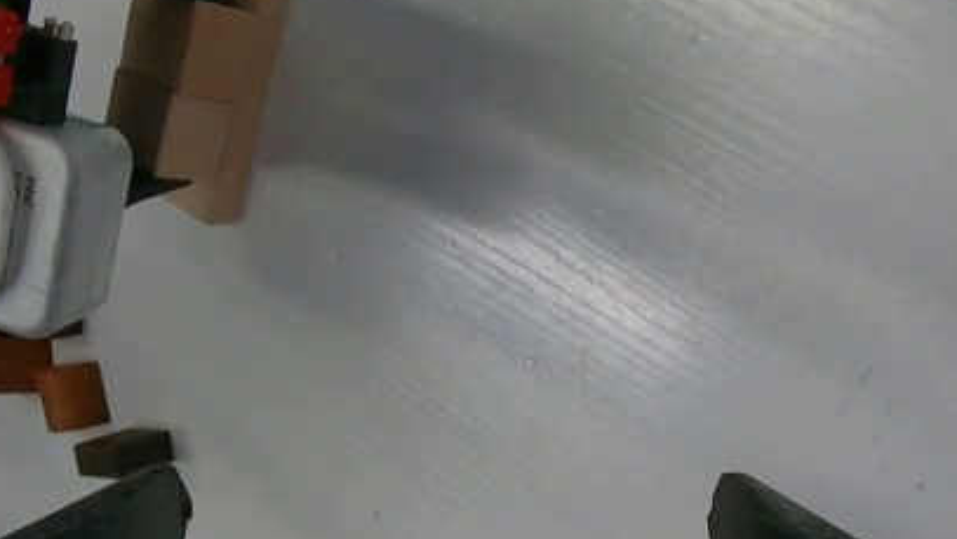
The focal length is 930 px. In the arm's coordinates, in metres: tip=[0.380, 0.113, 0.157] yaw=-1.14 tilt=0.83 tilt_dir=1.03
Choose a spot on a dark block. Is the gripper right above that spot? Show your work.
Dark block: pixel (123, 448)
Where the gripper would land: (724, 346)
Gap right in the image ≈ -0.248 m
Gap up in the image ≈ -0.065 m
Image right, in the arm's axes = (cos(yaw), sin(yaw)) = (cos(-1.14), sin(-1.14)) = (0.418, -0.909)
Image up, in the arm's axes = (-sin(yaw), cos(yaw)) = (0.909, 0.418)
Move = gap right · image right + gap up · image up = -0.248 · (0.418, -0.909) + (-0.065) · (0.909, 0.418) = (-0.163, 0.198) m
Goal = tip + move = (0.380, 0.113) + (-0.163, 0.198) = (0.217, 0.311) m
Length of the move = √((-0.163)² + 0.198²) = 0.256 m
Lined up (within 0.02 m)? 0.256 ≥ 0.02, so no
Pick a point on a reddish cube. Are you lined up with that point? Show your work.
Reddish cube: pixel (64, 394)
Where the gripper would land: (724, 346)
Gap right in the image ≈ -0.300 m
Gap up in the image ≈ -0.050 m
Image right, in the arm's axes = (cos(yaw), sin(yaw)) = (cos(-1.14), sin(-1.14)) = (0.418, -0.909)
Image up, in the arm's axes = (-sin(yaw), cos(yaw)) = (0.909, 0.418)
Move = gap right · image right + gap up · image up = -0.300 · (0.418, -0.909) + (-0.050) · (0.909, 0.418) = (-0.171, 0.252) m
Goal = tip + move = (0.380, 0.113) + (-0.171, 0.252) = (0.209, 0.365) m
Length of the move = √((-0.171)² + 0.252²) = 0.305 m
Lined up (within 0.02 m)? 0.305 ≥ 0.02, so no
